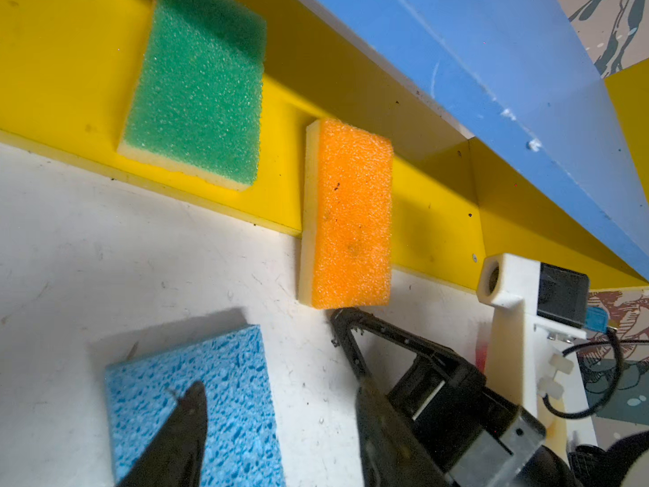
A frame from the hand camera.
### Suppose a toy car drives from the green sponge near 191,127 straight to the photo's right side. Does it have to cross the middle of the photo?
Yes.

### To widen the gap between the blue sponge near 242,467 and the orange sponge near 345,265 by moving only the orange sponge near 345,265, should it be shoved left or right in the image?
Right.

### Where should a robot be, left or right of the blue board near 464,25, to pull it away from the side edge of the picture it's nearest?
Left.

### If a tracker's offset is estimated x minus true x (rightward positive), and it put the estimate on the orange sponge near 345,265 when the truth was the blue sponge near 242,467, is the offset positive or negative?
Positive.

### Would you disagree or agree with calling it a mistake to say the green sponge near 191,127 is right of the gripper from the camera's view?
Agree.

